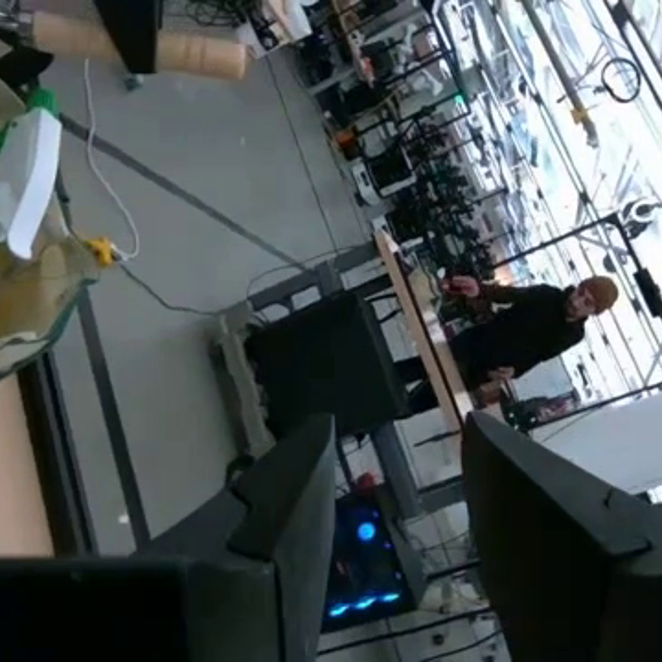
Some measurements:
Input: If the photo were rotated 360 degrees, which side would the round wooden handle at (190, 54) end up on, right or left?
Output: left
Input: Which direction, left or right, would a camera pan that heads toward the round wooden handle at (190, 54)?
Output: left
